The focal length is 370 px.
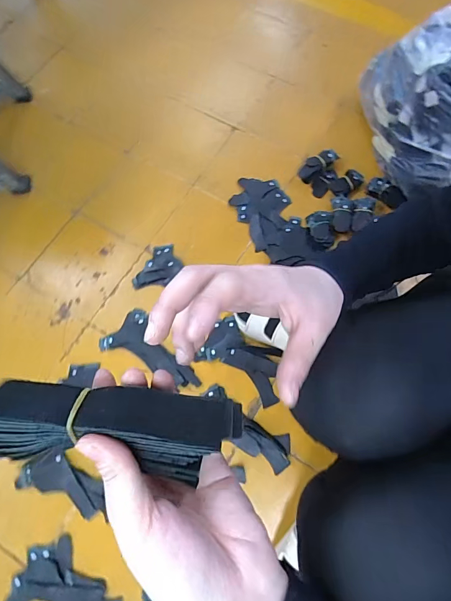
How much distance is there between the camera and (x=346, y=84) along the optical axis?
0.98 m

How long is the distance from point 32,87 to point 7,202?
331mm

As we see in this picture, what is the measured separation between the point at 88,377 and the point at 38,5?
1223 mm

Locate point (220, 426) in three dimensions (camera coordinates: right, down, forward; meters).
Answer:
(-0.002, 0.070, 0.211)

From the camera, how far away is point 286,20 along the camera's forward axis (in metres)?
1.04

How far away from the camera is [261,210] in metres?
0.85

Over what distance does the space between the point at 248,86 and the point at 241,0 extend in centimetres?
28.6

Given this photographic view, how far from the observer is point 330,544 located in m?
0.25

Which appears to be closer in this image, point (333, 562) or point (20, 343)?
point (333, 562)

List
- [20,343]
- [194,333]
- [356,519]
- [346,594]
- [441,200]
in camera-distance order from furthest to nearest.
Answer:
[20,343]
[441,200]
[356,519]
[346,594]
[194,333]

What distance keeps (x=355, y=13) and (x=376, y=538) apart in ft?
4.55

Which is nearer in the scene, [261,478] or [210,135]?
[261,478]

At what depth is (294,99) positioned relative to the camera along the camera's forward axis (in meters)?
0.99

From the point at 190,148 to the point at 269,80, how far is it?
30.9cm

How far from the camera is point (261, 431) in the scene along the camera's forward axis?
0.72 m

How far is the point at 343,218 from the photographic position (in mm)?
798

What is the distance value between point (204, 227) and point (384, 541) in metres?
0.74

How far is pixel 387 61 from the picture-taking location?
30.50 inches

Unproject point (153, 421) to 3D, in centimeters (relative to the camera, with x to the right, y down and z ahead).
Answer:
(-3.7, 6.4, 20.4)

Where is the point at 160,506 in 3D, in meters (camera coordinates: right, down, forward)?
(-0.033, 0.107, 0.202)

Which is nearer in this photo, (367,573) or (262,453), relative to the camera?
(367,573)

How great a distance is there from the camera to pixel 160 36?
3.836 ft

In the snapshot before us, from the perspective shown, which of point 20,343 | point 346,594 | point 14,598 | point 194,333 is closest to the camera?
point 194,333
